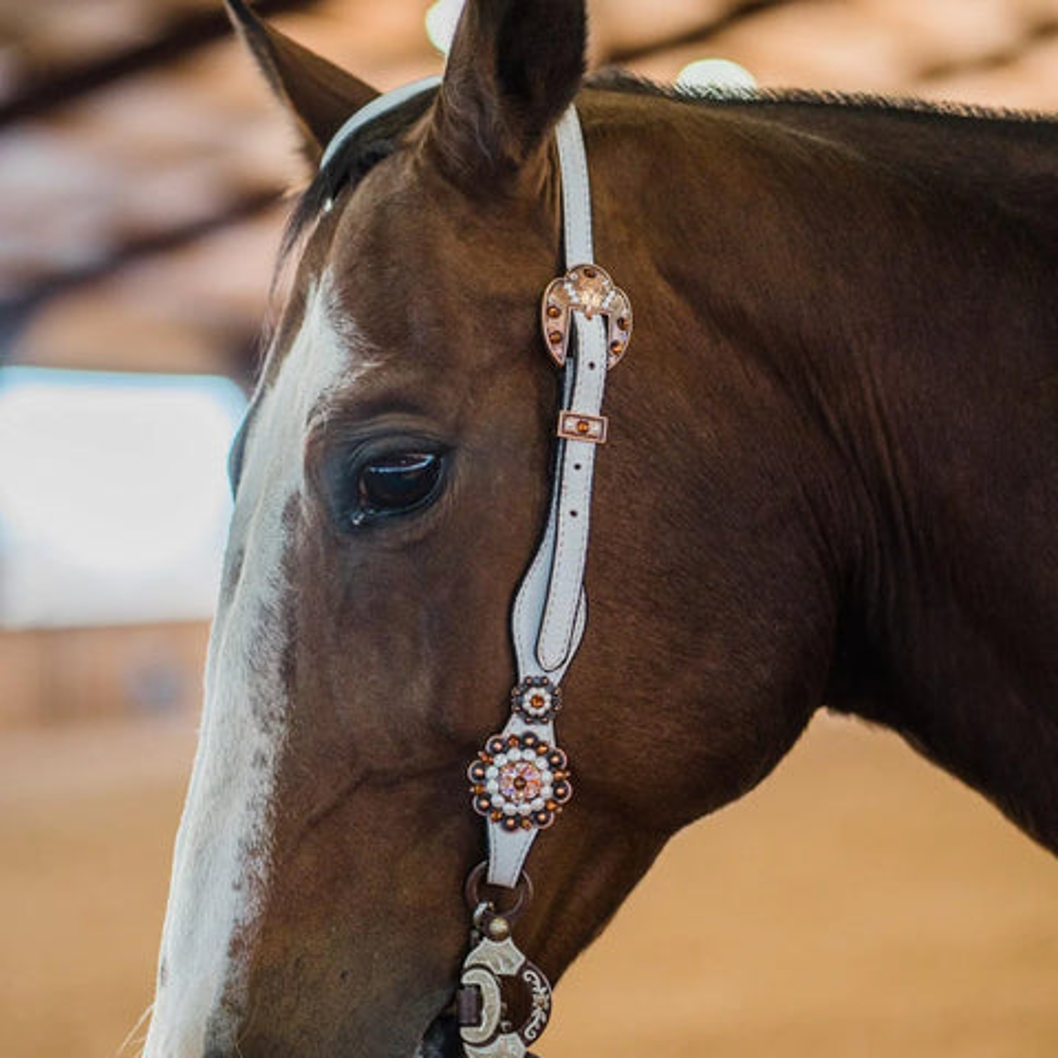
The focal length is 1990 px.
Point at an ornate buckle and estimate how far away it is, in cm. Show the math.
Pixel: (589, 303)
Edges: (545, 296), (631, 329)
Apparent size = sqrt((631 - 545)^2 + (329 - 296)^2) = 92 px
Actual size ≈ 4.3 cm
Distance = focal length * actual size / apparent size = 1990 * 4.3 / 92 = 93.0 cm
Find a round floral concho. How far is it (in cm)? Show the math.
Pixel: (519, 781)
Edges: (472, 763), (565, 801)
Apparent size = sqrt((565 - 472)^2 + (801 - 763)^2) = 100 px
Actual size ≈ 4.5 cm
Distance = focal length * actual size / apparent size = 1990 * 4.5 / 100 = 89.5 cm
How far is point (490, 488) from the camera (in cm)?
90.6
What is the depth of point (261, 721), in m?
0.882
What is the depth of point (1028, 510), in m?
0.931
